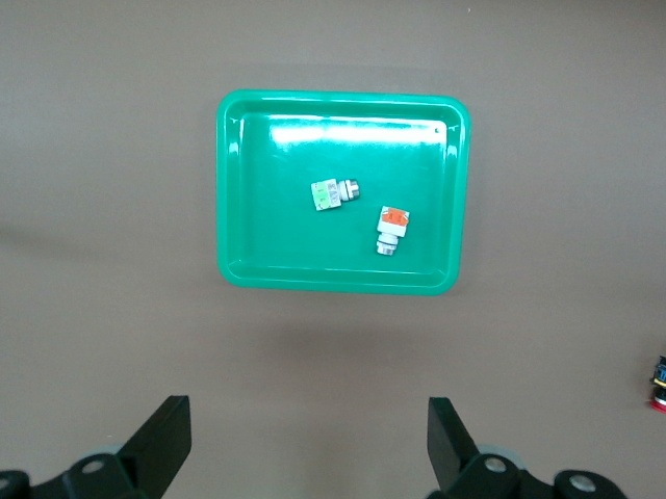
distance camera to the surface at (458, 297) = 582 mm
the surface at (629, 333) depth = 582 mm
the surface at (564, 51) depth from viewpoint = 527 mm
distance camera to the surface at (560, 264) = 570 mm
true distance the surface at (495, 294) to the surface at (565, 180) = 184 mm
distance from camera to the surface at (495, 294) = 579 mm
